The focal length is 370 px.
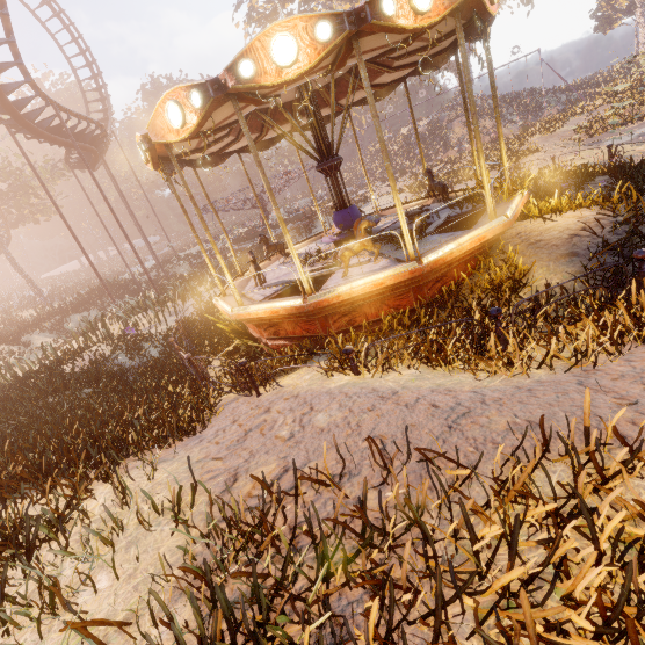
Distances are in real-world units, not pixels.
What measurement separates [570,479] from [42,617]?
3.84 metres

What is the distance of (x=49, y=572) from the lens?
114 inches

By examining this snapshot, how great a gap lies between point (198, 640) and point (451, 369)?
4063 millimetres

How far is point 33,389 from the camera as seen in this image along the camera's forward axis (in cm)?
1074

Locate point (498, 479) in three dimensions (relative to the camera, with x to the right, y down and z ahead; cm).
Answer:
(121, 108, 254)

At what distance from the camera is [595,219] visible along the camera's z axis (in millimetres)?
6348

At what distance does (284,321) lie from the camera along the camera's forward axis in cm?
772

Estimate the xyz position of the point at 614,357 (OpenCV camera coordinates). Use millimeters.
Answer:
(3094, 382, 4013)

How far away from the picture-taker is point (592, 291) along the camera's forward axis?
5.35 metres

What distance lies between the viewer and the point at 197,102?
5654 millimetres

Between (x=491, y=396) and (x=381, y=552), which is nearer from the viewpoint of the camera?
(x=381, y=552)

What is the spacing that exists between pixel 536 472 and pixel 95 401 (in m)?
9.13

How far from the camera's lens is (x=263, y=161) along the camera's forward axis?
69665 mm

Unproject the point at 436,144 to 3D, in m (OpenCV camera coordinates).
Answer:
(13.93, -21.72, 46.80)

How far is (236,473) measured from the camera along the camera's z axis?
12.2ft

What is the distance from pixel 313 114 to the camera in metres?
8.77

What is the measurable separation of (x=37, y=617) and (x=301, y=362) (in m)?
5.20

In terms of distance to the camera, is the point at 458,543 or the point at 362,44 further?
the point at 362,44

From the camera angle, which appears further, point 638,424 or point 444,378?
point 444,378

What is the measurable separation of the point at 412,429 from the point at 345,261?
173 inches

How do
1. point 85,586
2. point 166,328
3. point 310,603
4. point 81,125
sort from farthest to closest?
point 81,125, point 166,328, point 85,586, point 310,603

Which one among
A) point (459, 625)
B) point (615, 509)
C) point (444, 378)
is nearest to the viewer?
point (459, 625)

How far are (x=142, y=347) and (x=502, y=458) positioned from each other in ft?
39.2
